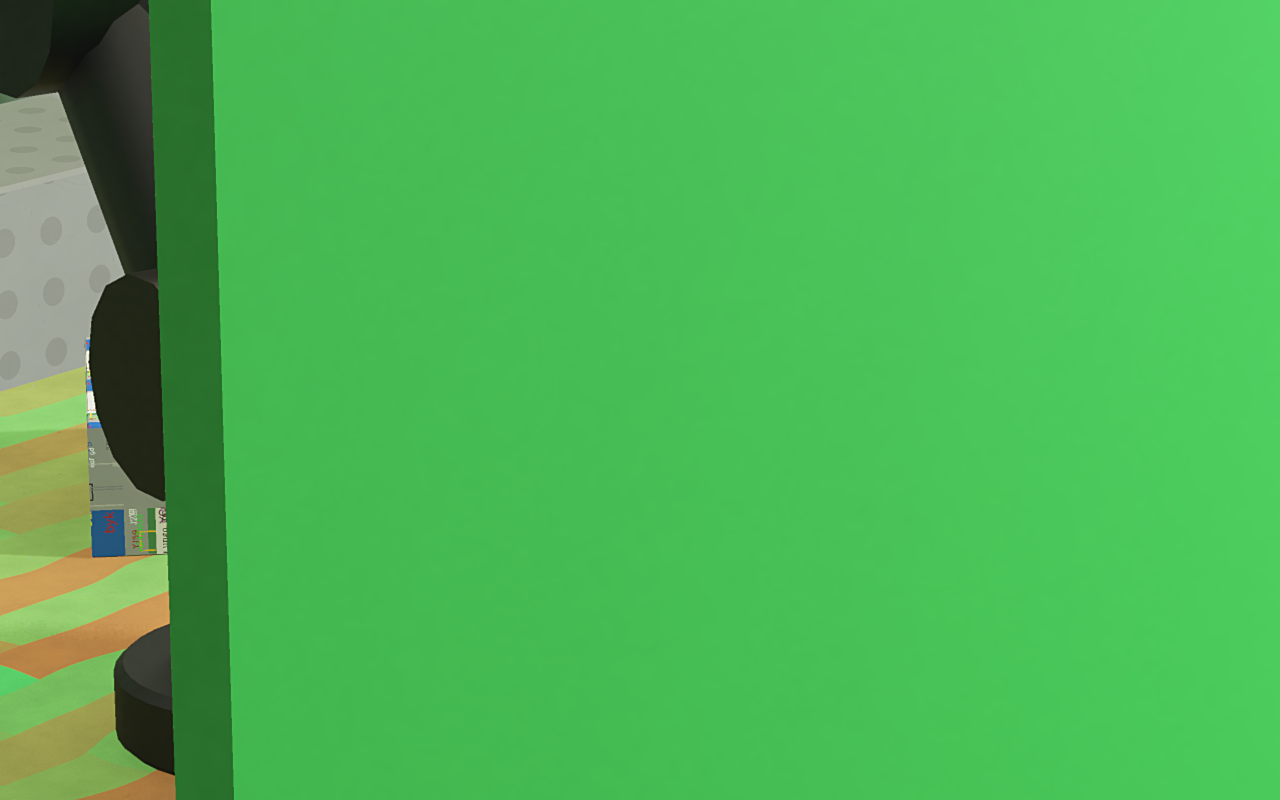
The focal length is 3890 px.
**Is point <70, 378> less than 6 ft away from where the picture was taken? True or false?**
false

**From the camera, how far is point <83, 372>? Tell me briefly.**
I'd say 7 ft.

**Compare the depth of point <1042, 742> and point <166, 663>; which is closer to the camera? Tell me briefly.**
Point <1042, 742> is the nearer one.

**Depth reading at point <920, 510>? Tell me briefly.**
Depth: 4 ft.

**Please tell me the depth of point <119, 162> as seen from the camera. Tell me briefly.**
Estimated at 5 ft.

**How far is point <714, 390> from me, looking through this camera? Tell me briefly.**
3 ft.

